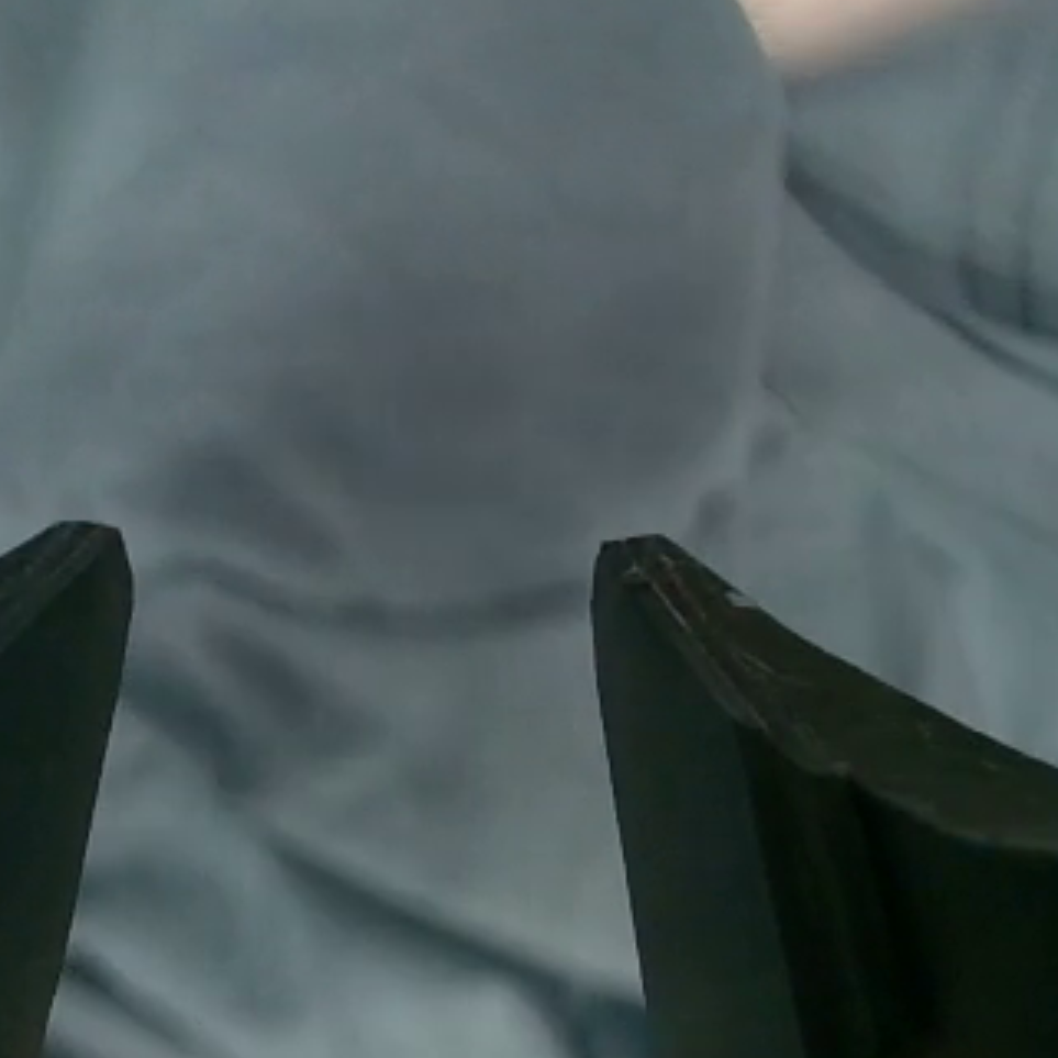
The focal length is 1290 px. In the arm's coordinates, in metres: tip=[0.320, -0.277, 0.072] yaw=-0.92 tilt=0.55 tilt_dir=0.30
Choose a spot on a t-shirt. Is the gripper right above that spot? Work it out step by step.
T-shirt: pixel (351, 192)
Spot straight below the gripper: (299, 407)
Error right in the image ≈ 0.008 m
Error up in the image ≈ 0.032 m
Image right, in the arm's axes = (cos(yaw), sin(yaw)) = (cos(-0.92), sin(-0.92)) = (0.606, -0.796)
Image up, in the arm's axes = (-sin(yaw), cos(yaw)) = (0.796, 0.606)
Move = error right * image right + error up * image up = 0.008 * (0.606, -0.796) + 0.032 * (0.796, 0.606) = (0.030, 0.013) m
Goal = tip + move = (0.320, -0.277) + (0.030, 0.013) = (0.350, -0.264) m
Distance to move = sqrt(0.030^2 + 0.013^2) = 0.033 m
Lined up (within 0.02 m)? 0.033 >= 0.02, so no
